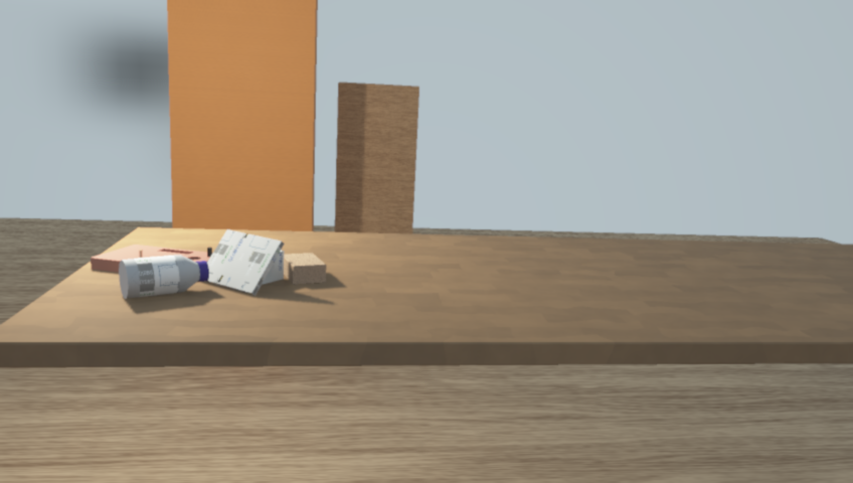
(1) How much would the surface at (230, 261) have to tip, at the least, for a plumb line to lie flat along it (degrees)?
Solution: 40 deg
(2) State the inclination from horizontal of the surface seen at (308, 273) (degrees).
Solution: 90 deg
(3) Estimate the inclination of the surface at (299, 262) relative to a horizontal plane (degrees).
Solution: 2 deg
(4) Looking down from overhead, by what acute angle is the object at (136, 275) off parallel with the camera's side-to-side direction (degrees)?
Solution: 36 deg
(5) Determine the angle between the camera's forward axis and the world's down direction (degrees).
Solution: 78 deg
